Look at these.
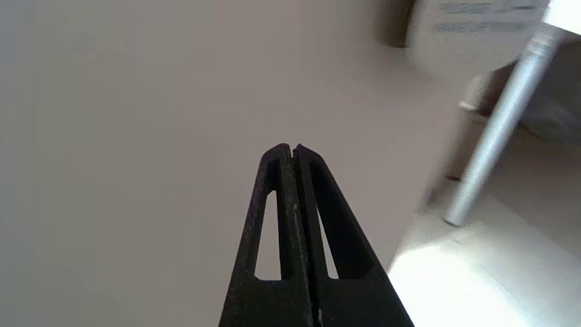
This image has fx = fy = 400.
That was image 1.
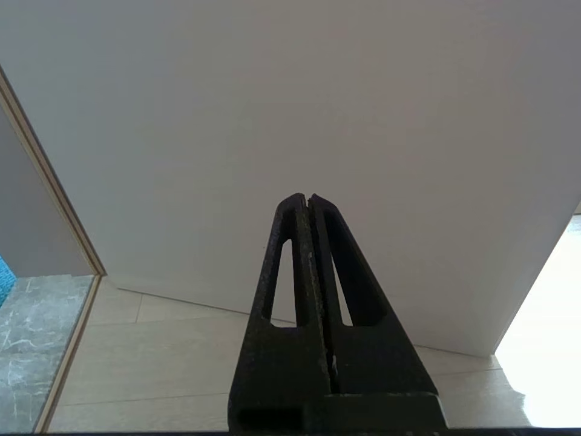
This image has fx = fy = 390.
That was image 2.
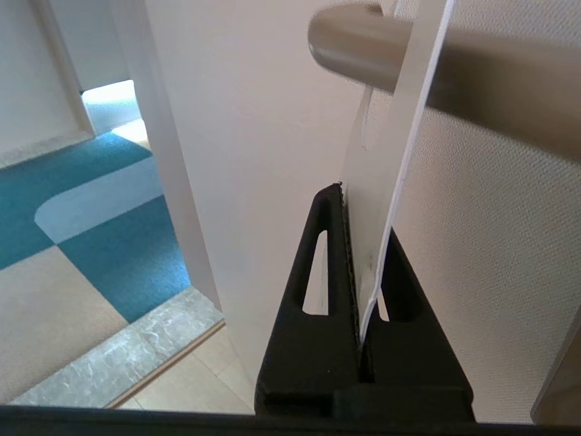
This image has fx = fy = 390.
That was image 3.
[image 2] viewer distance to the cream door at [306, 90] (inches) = 22.2
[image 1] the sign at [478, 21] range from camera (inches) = 10.4
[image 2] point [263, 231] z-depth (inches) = 29.8
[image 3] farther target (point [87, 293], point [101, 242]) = point [101, 242]
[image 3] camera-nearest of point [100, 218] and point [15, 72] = point [100, 218]
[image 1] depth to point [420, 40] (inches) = 10.3
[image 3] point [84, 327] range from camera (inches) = 51.9
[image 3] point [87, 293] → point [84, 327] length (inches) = 6.5
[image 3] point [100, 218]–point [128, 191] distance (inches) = 9.4
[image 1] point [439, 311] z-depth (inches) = 43.8
